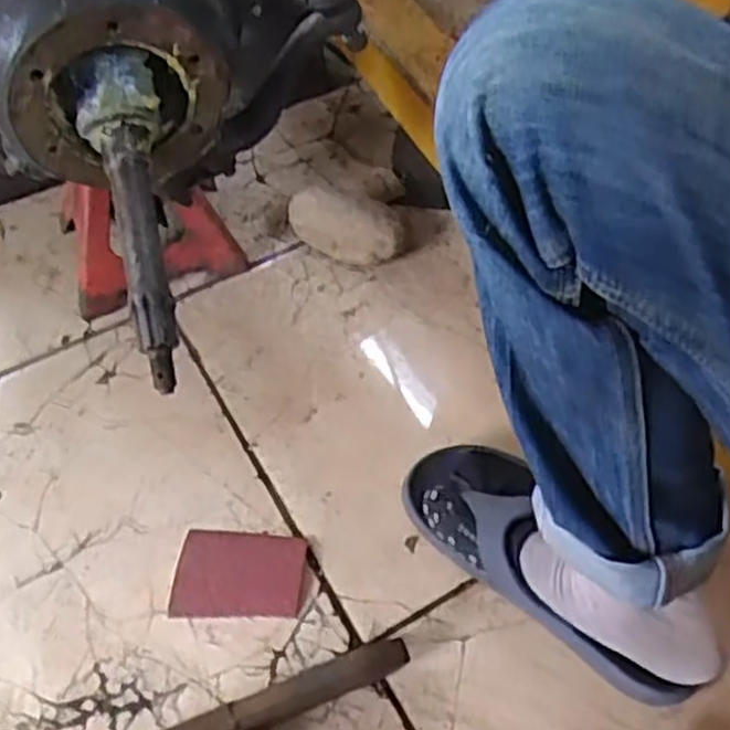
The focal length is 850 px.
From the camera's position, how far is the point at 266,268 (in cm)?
87.5

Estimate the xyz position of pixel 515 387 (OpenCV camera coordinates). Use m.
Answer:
(0.082, 0.012, 0.463)

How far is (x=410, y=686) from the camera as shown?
624 millimetres

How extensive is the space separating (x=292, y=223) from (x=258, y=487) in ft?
0.945

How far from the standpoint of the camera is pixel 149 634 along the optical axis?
2.139 ft

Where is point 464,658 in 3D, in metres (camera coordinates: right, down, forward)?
(0.073, 0.216, 0.635)

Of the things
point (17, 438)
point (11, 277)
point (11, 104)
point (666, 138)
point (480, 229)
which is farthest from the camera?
point (11, 277)

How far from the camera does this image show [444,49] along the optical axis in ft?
2.610

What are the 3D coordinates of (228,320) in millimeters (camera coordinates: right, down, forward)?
(-134, -44, 831)

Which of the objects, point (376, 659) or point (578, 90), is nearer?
point (578, 90)

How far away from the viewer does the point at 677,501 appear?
463mm

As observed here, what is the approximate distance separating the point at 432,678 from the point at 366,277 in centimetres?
39.7

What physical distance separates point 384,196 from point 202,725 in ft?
1.861

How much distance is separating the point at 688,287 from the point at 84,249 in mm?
631

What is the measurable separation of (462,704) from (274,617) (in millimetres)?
152

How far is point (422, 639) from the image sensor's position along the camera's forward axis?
64.3 centimetres

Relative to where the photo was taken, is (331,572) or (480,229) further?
(331,572)

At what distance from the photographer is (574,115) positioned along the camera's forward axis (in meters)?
0.314

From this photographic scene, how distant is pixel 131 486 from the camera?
28.65 inches

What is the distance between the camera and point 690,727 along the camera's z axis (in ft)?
1.939

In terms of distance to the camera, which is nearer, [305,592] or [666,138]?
[666,138]

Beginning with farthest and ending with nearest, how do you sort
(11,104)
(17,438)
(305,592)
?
1. (17,438)
2. (305,592)
3. (11,104)

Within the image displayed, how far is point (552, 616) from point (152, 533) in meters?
0.324
